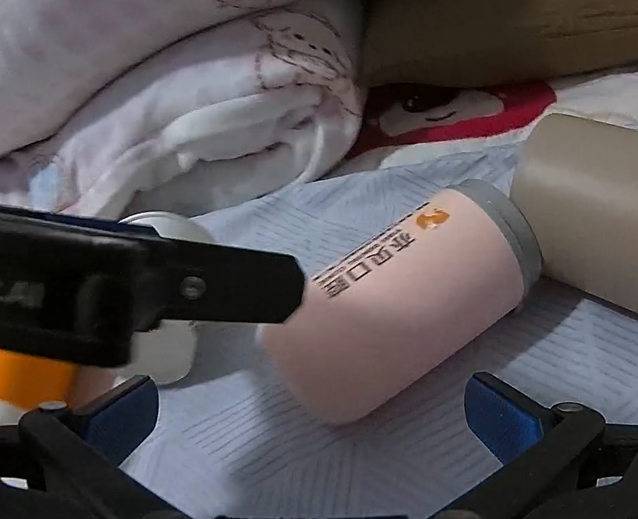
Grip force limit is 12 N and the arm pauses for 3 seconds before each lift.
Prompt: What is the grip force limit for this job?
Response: 12 N

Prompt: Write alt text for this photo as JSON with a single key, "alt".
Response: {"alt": "Black gripper jaws with blue pads in front of a pink cylindrical container lying on a pale blue patterned cloth, with folded fabric behind it"}

Prompt: Give me the range from the camera to the spot at (537, 353). Report lengths in cm. Leave out the unit.
Response: 20.0

Prompt: How far into the scene is the spot at (532, 249), counting from the camera in cm? Leave out the unit.
Response: 19.4

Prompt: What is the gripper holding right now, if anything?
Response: Nothing that can be seen

Prompt: Which is farther away in this picture, the spot at (526, 53) or the spot at (592, 261)?
Response: spot at (526, 53)

Prompt: Find the depth of the pink cup located at (403, 305). Report lengths in cm. Leave out the unit.
Response: 18.3

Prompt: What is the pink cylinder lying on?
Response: A light blue patterned cloth

